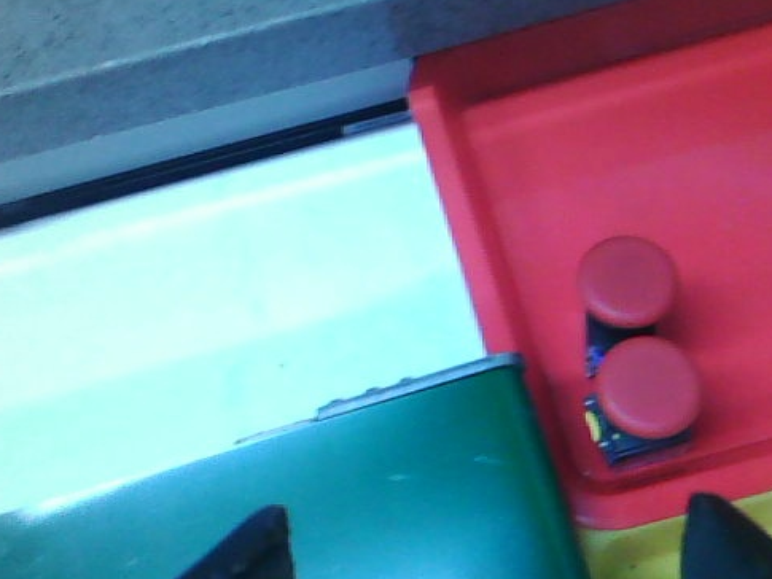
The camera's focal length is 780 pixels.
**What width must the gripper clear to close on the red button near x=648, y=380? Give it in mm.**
I'd put it at 35 mm.

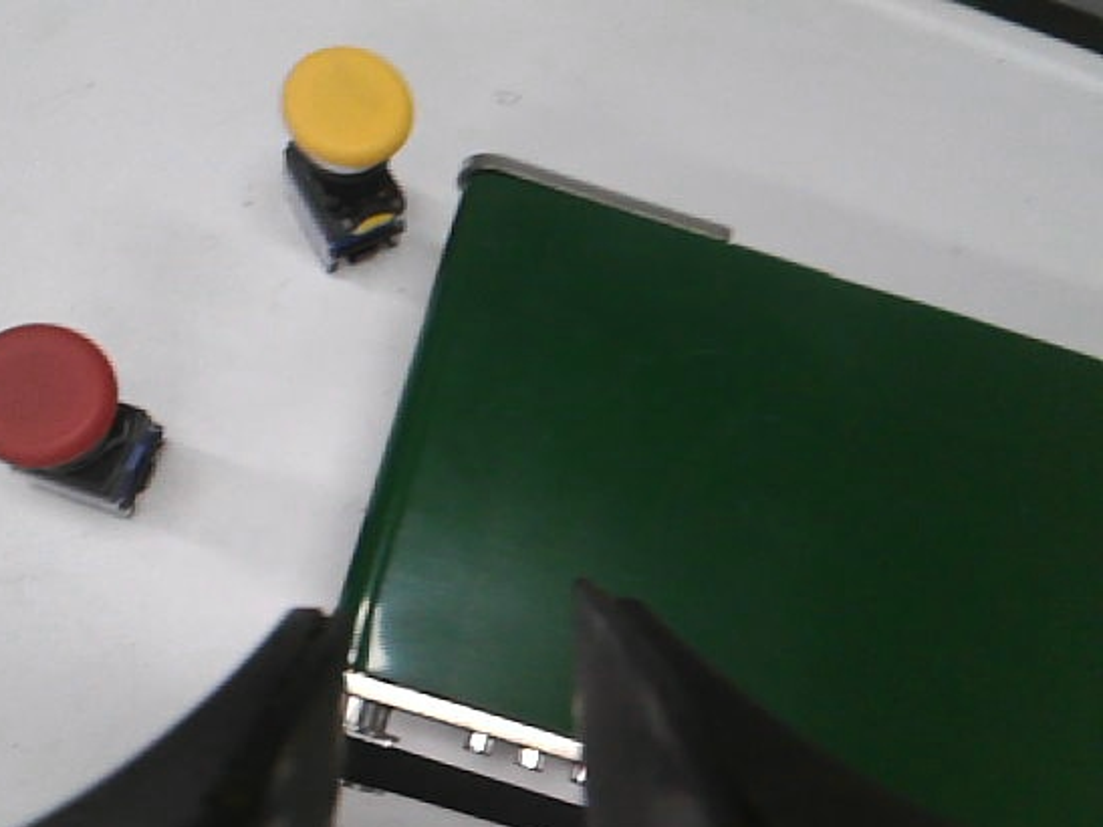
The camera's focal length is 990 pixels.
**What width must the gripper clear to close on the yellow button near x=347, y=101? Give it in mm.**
I'd put it at 37 mm.

